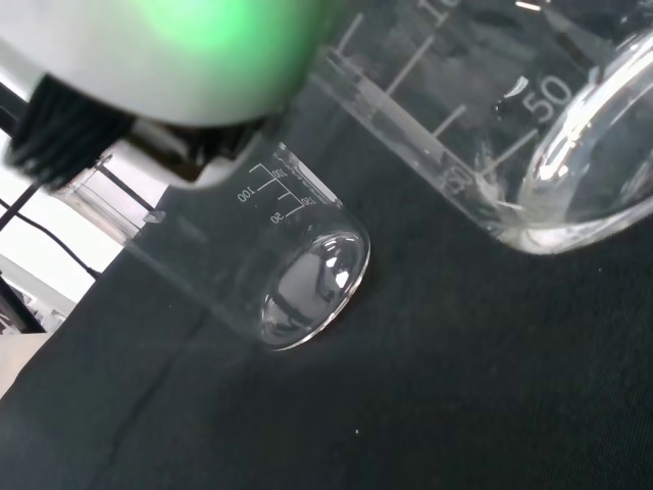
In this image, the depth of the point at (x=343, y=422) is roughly 18 centimetres.
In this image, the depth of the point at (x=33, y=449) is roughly 34 centimetres.
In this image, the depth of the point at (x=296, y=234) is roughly 24 centimetres.
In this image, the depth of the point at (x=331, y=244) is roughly 23 centimetres.
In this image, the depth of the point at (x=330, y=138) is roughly 34 centimetres.
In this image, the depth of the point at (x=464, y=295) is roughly 18 centimetres.
